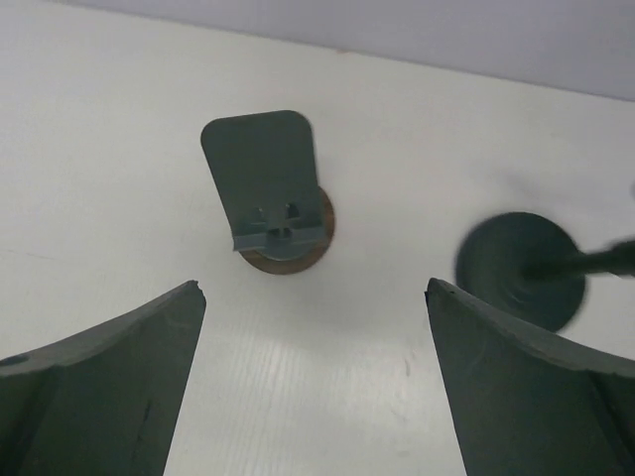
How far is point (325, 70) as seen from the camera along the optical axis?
378mm

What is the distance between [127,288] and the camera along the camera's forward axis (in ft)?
1.118

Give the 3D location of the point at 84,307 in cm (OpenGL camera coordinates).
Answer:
(-20.6, -5.7, -33.8)

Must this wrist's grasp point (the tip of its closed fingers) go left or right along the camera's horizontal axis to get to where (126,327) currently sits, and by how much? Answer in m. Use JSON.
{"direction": "left", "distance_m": 0.046}

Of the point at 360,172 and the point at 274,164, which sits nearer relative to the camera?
the point at 274,164

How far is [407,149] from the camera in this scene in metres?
0.364

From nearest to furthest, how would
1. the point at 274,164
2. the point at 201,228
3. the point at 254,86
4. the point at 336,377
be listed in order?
the point at 274,164, the point at 336,377, the point at 201,228, the point at 254,86

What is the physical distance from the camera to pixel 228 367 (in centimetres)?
32.9

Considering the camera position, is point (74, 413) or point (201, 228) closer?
point (74, 413)

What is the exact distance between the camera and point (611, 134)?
369 mm

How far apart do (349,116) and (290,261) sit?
15.1 cm

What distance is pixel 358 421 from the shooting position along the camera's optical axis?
32.1 cm

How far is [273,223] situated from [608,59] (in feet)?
1.032

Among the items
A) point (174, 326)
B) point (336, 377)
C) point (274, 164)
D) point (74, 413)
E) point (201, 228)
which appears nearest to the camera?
point (74, 413)

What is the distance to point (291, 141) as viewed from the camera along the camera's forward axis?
0.232 m

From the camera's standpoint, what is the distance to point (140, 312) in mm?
108

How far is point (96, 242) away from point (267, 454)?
0.238 meters

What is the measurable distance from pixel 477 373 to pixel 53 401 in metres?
0.096

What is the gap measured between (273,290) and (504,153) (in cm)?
25.1

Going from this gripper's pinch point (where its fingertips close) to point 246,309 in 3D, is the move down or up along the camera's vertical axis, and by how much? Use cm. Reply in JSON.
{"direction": "down", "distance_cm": 4.0}

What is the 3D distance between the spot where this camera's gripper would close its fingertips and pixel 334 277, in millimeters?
194

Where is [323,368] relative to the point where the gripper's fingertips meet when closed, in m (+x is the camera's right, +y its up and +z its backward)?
(0.006, -0.089, -0.179)

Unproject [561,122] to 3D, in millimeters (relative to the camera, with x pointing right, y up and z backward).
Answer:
(234, 117, -370)

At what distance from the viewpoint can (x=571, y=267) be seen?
0.265 m

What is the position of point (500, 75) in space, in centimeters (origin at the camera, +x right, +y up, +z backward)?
(17.6, 16.2, -37.1)

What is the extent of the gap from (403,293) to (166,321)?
258 millimetres

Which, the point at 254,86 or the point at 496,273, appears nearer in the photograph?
the point at 496,273
